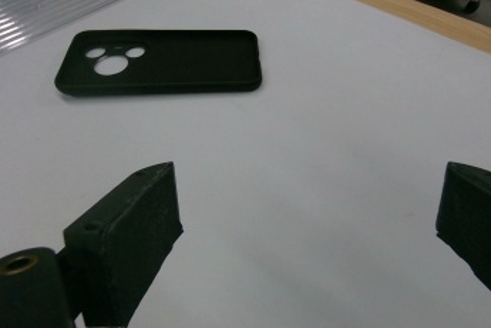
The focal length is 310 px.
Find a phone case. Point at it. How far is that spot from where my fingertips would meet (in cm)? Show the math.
Where the fingertips would meet: at (304, 174), depth ≈ 11.2 cm
Phone case: at (170, 62), depth ≈ 27.8 cm
Ahead = object depth - fingertip depth = 27.8 - 11.2 = 16.6 cm
Right of the fingertips ≈ -10.8 cm
Down from the fingertips ≈ -9.2 cm
Straight-line distance = √(ahead² + right² + down²) = √(16.6² + (-10.8)² + (-9.2)²) = 21.8 cm
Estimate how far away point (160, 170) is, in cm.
8.8
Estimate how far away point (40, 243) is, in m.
0.181
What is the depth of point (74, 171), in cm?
21.0
